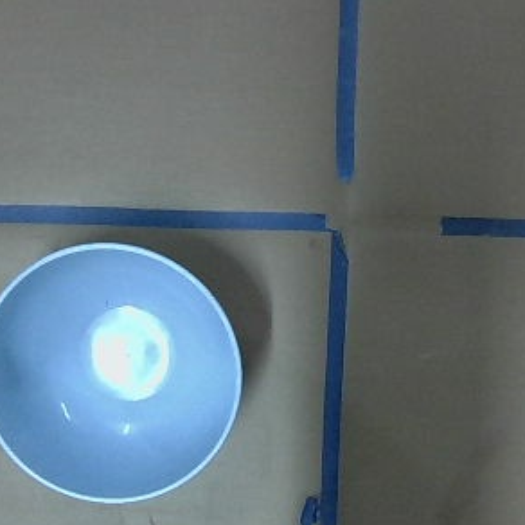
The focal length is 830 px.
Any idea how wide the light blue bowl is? About 13.7 centimeters
